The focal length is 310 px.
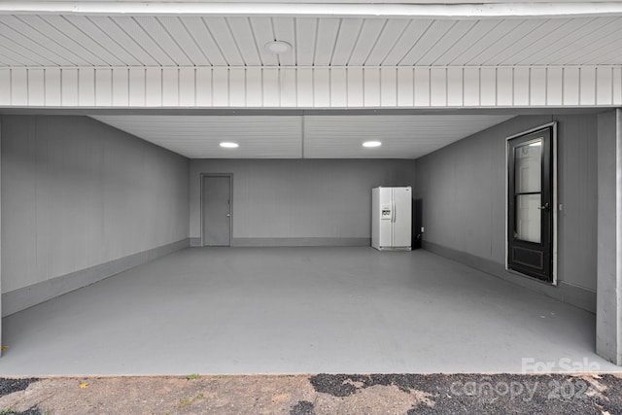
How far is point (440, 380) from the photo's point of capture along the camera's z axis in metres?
2.07

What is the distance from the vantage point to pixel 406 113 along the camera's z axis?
2.56 meters

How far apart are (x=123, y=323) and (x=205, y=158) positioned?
607cm

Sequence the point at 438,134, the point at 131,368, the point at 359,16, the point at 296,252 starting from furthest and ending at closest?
the point at 296,252 → the point at 438,134 → the point at 131,368 → the point at 359,16

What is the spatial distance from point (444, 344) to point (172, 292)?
131 inches

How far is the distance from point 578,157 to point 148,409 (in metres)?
4.66

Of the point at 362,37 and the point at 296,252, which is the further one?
the point at 296,252

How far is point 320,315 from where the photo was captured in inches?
128

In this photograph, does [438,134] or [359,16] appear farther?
[438,134]

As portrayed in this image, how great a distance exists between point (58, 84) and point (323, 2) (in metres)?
2.12

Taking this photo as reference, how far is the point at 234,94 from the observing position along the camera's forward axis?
2430mm

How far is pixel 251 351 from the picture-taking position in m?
2.46

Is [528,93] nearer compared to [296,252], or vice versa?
[528,93]

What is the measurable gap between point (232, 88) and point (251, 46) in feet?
1.37

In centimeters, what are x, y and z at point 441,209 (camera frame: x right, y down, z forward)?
(295, 4, 700)

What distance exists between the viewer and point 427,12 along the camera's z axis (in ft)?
5.54

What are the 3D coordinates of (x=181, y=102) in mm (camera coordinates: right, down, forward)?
(-1014, -821, 2424)

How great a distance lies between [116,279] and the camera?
15.6 feet

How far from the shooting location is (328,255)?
23.4ft

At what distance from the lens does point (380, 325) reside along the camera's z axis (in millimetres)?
2984

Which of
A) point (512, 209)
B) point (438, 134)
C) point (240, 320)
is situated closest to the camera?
point (240, 320)

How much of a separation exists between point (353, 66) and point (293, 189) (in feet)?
20.5

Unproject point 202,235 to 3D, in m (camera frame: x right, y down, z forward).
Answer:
(-2.98, 0.78, 8.53)
